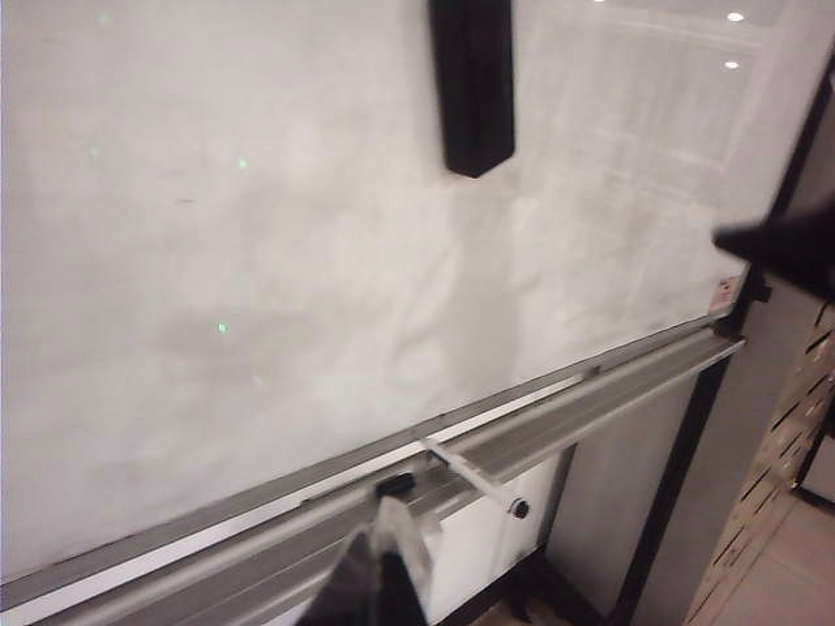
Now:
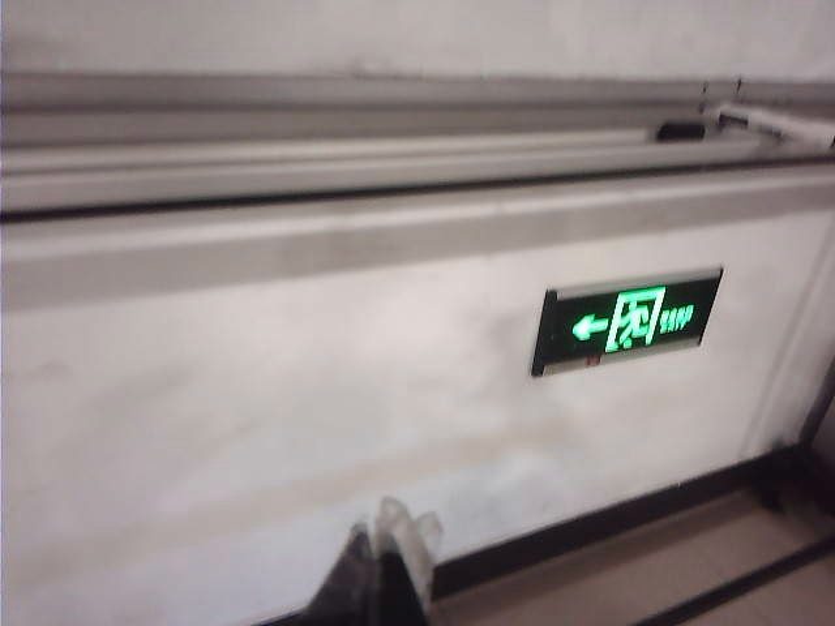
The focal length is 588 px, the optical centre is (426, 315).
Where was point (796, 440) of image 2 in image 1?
[534, 547]
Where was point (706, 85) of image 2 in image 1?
[415, 429]
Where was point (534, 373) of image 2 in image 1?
hidden
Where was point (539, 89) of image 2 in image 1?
[265, 492]
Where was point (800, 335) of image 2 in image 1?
[525, 471]
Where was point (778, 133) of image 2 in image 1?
[471, 485]
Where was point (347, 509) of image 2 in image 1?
out of view
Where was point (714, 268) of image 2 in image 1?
hidden
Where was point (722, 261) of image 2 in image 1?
hidden
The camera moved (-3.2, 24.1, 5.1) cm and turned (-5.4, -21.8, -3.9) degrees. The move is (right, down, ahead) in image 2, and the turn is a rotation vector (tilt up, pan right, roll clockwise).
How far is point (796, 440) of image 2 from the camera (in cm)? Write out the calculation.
Match in image 1: (534, 547)
Lens distortion: small
Corrected for the turn = (534, 547) rotated by (5.4, 21.8, 3.9) degrees = (770, 530)
Parallax in y = 530 − 440 = 90 px
Pixels from centre = 530 − 315 = 215 px
Depth = (focal length × move down − pixels from centre × move ahead) / parallax = (588 × 24.1 − 215 × 5.1) / 90 = (14170.8 − 1096.5) / 90 = 13074.3 / 90 = 145.3 cm
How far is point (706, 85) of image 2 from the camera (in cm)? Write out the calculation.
Match in image 1: (415, 429)
Lens distortion: small
Corrected for the turn = (415, 429) rotated by (5.4, 21.8, 3.9) degrees = (640, 384)
Parallax in y = 384 − 85 = 299 px
Pixels from centre = 384 − 315 = 69 px
Depth = (focal length × move down − pixels from centre × move ahead) / parallax = (588 × 24.1 − 69 × 5.1) / 299 = (14170.8 − 351.9) / 299 = 13818.9 / 299 = 46.2 cm
